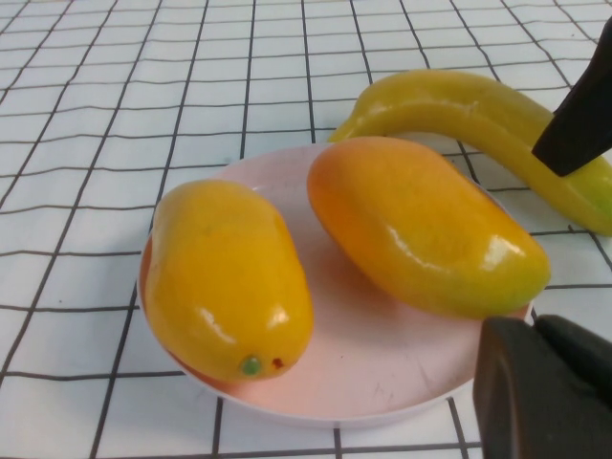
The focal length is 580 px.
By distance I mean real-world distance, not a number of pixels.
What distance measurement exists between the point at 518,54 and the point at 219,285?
37.5 cm

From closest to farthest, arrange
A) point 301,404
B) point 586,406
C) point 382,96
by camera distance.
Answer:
point 586,406
point 301,404
point 382,96

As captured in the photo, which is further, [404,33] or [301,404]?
[404,33]

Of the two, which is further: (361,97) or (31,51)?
(31,51)

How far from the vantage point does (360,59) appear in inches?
18.82

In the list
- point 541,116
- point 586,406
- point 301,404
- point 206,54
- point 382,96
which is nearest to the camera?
point 586,406

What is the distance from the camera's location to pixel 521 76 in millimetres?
442

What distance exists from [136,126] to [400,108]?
191 millimetres

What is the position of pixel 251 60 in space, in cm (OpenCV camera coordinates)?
(-4.3, -14.8, 48.7)

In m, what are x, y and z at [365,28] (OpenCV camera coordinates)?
(0.057, -0.189, 0.526)

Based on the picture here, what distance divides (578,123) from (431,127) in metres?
0.090

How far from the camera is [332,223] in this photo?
253mm

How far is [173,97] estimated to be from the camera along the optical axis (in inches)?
17.53

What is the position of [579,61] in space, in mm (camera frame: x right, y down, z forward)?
(216, -137, 454)

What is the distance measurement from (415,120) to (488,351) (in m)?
0.262

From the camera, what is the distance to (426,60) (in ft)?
1.545

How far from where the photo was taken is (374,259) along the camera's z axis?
0.769 feet

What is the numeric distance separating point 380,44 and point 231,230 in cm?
33.7

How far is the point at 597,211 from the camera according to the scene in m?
0.294

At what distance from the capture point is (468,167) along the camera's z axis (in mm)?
359

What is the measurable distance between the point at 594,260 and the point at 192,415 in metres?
0.211

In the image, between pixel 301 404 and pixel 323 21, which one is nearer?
pixel 301 404

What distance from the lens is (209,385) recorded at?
22.8 centimetres
